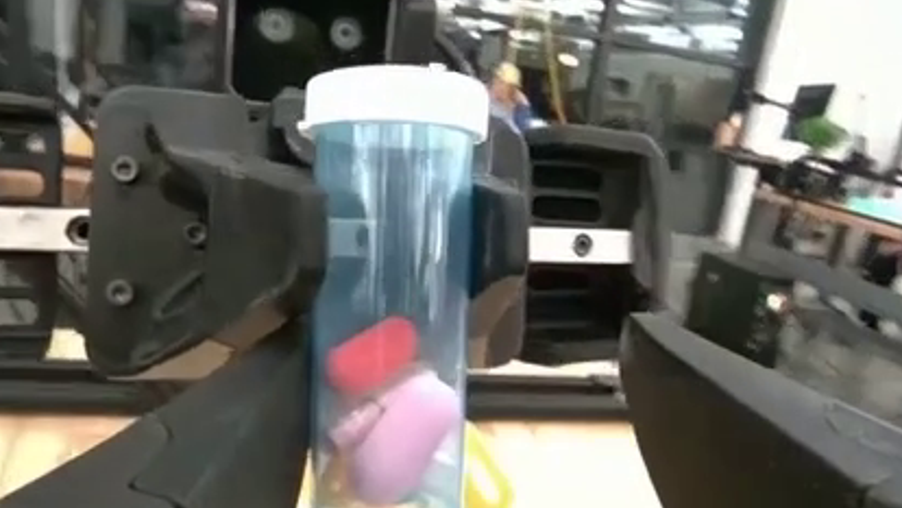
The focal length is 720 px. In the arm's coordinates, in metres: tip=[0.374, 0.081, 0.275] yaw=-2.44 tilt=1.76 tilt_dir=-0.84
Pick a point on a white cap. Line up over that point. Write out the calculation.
White cap: at (364, 94)
Going straight down, the gripper lands at: (486, 353)
Error right in the picture ≈ -0.022 m
Error up in the picture ≈ -0.010 m, after correcting for the viewing angle (in raw pixels, the point is above the landing spot)
Picture right, in the arm's axes = (cos(yaw), sin(yaw)) = (cos(-2.44), sin(-2.44)) = (-0.764, -0.645)
Picture up, in the arm's axes = (-sin(yaw), cos(yaw)) = (0.645, -0.764)
Move = error right × picture right + error up × picture up = -0.022 × (-0.764, -0.645) + (-0.010) × (0.645, -0.764) = (0.010, 0.022) m
Goal = tip + move = (0.374, 0.081) + (0.010, 0.022) = (0.384, 0.103) m
Length of the move = √(0.010² + 0.022²) = 0.024 m
Lined up before the move (within 0.02 m)? 0.024 ≥ 0.02, so no
